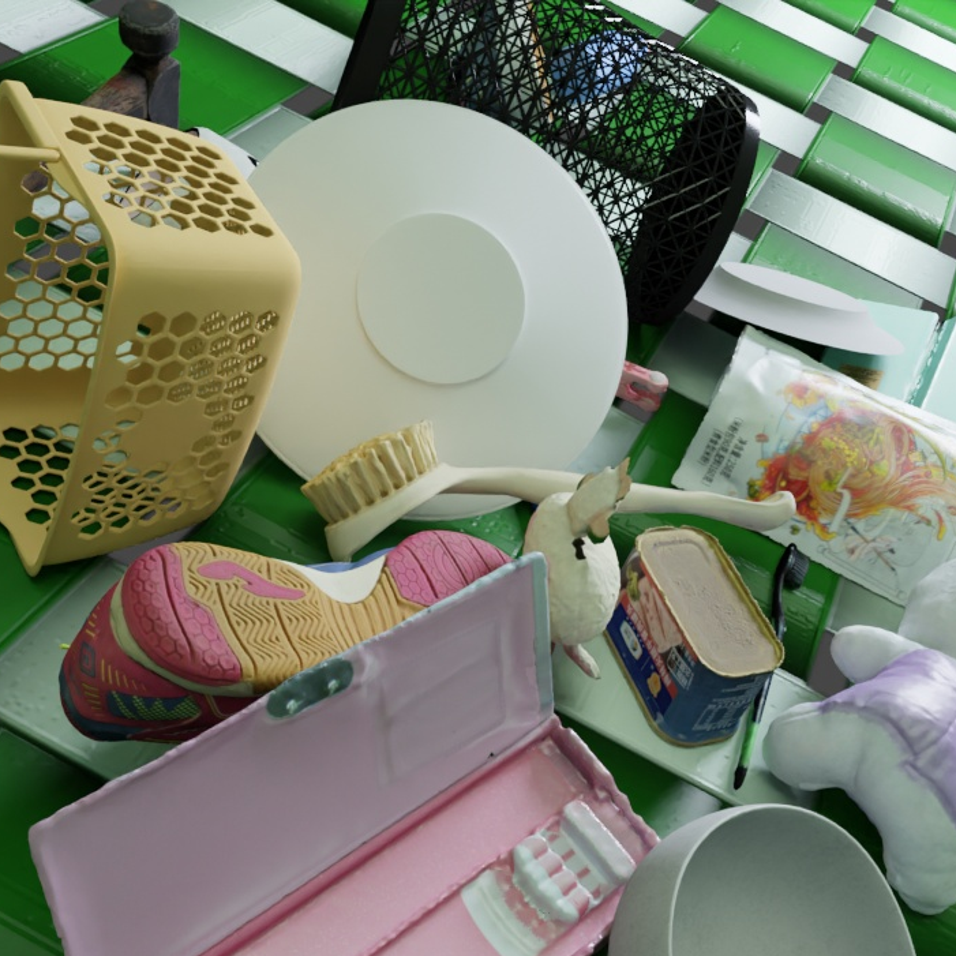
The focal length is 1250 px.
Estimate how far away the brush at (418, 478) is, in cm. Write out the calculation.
Opposite edges: (324, 528), (794, 496)
Physical size across the line of sight ≈ 24.6 cm
Size in the image = √((794 − 324)² + (528 − 496)²) = 471 px
Distance from the camera = focal length × physical size ÷ size in the image = 1250 × 24.6 ÷ 471 = 65.3 cm
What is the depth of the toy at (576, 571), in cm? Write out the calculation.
Opposite edges: (610, 467), (590, 677)
Physical size across the line of sight ≈ 9.9 cm
Size in the image = √((610 − 590)² + (677 − 467)²) = 211 px
Distance from the camera = focal length × physical size ÷ size in the image = 1250 × 9.9 ÷ 211 = 58.6 cm
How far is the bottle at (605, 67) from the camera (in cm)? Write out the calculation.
Opposite edges: (552, 84), (647, 43)
Physical size across the line of sight ≈ 9.2 cm
Size in the image = √((647 − 552)² + (84 − 43)²) = 103 px
Distance from the camera = focal length × physical size ÷ size in the image = 1250 × 9.2 ÷ 103 = 111.7 cm
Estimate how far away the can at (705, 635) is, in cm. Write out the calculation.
Opposite edges: (632, 550), (740, 723)
Physical size across the line of sight ≈ 10.3 cm
Size in the image = √((740 − 632)² + (723 − 550)²) = 204 px
Distance from the camera = focal length × physical size ÷ size in the image = 1250 × 10.3 ÷ 204 = 63.1 cm
